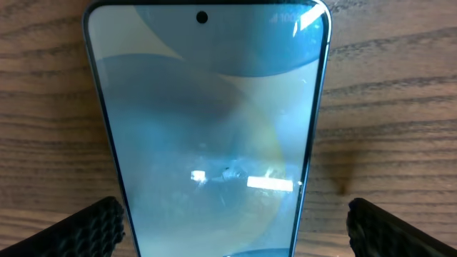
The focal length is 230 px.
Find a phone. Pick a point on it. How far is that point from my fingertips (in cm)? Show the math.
Where the fingertips would meet: at (226, 210), depth ≈ 9.5 cm
Phone: at (208, 67), depth ≈ 7.0 cm
Ahead = object depth - fingertip depth = 7.0 - 9.5 = -2.5 cm
Right of the fingertips ≈ -0.5 cm
Down from the fingertips ≈ -5.2 cm
Straight-line distance = √(ahead² + right² + down²) = √((-2.5)² + (-0.5)² + (-5.2)²) = 5.8 cm
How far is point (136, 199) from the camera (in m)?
0.091
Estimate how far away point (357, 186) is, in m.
0.100
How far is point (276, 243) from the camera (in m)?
0.101
